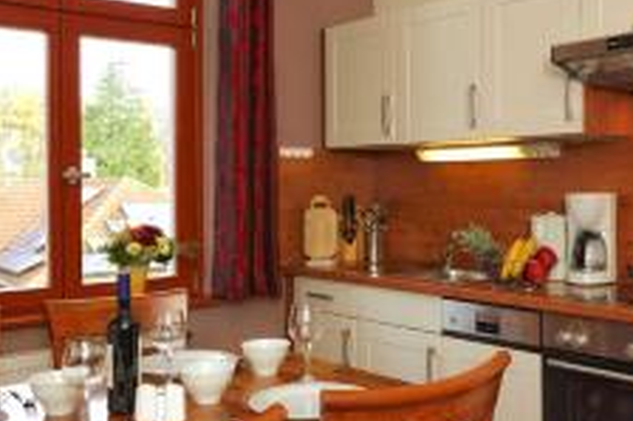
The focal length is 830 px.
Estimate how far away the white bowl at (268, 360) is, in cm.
212.5
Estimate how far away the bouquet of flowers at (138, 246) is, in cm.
273.4
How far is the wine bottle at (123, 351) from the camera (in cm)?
177.4
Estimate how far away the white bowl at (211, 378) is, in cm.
186.8
